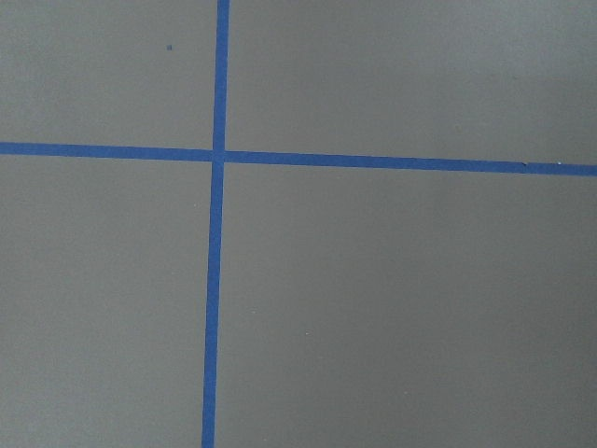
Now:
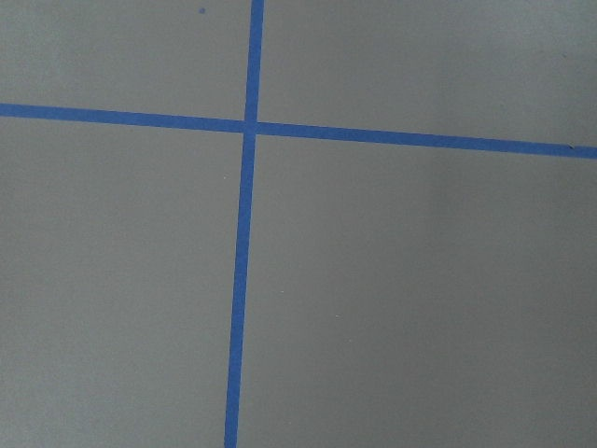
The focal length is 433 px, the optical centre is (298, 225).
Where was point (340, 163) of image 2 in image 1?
[305, 187]
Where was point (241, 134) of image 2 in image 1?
[210, 163]
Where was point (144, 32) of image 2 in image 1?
[115, 70]
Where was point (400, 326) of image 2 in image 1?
[368, 340]
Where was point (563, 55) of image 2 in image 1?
[513, 78]
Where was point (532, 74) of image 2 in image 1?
[484, 96]
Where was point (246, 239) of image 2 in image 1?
[218, 262]
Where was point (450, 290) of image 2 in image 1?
[414, 305]
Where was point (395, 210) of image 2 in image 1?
[360, 230]
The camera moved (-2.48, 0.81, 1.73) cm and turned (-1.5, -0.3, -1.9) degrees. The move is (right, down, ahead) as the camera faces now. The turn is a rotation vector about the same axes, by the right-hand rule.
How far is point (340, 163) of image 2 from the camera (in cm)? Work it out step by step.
Match in image 1: (305, 187)
Lens distortion: small
Without the rotation = (305, 187) rotated by (1.5, 0.3, 1.9) degrees = (309, 176)
Shift in x = 309 - 340 = -31 px
Pixels from centre = 309 - 298 = 11 px
Depth = (focal length × move right - pixels from centre × move ahead) / shift = (433 × (-2.48) - 11 × 1.73) / (-31) = (-1073.84 - 19.03) / (-31) = -1092.87 / (-31) = 35.3 cm
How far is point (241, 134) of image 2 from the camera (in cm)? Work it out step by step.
Match in image 1: (210, 163)
Lens distortion: small
Without the rotation = (210, 163) rotated by (1.5, 0.3, 1.9) degrees = (214, 149)
Shift in x = 214 - 241 = -27 px
Pixels from centre = 214 - 298 = -84 px
Depth = (focal length × move right - pixels from centre × move ahead) / shift = (433 × (-2.48) - (-84) × 1.73) / (-27) = (-1073.84 - (-145.32)) / (-27) = -928.52 / (-27) = 34.4 cm
